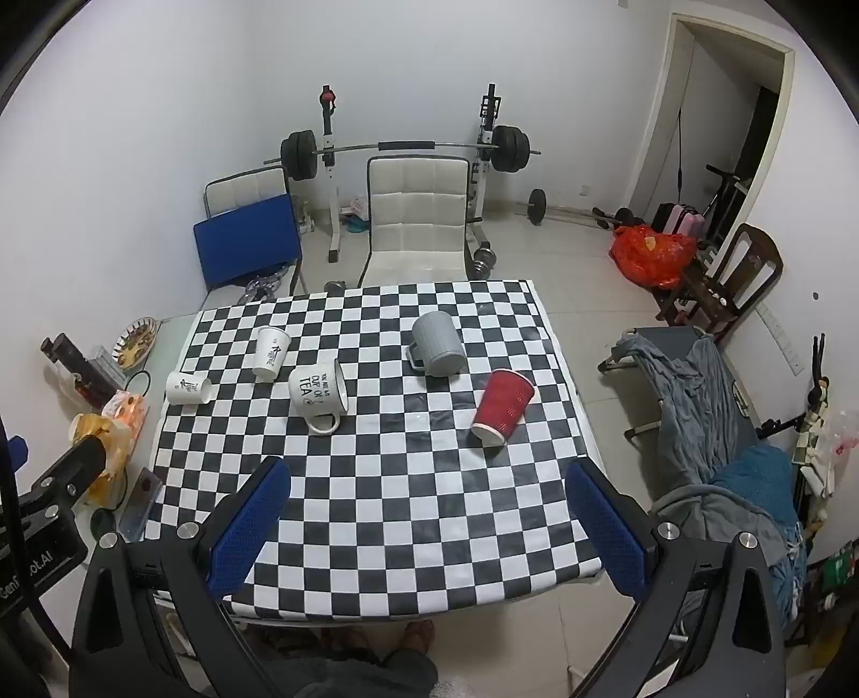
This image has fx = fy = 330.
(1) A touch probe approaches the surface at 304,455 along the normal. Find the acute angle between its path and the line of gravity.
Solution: 0 degrees
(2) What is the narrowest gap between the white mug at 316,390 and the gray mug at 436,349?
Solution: 5.3 in
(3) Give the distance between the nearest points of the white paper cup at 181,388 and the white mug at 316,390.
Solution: 8.5 in
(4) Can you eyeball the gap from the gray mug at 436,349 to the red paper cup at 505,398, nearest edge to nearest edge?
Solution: 2.3 in
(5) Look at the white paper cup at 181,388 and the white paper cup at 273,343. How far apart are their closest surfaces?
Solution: 4.3 in
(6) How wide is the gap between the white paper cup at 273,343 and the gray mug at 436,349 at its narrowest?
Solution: 9.5 in
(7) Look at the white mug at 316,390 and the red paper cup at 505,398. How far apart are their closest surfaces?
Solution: 8.1 in
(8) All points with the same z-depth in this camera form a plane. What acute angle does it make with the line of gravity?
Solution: 52 degrees
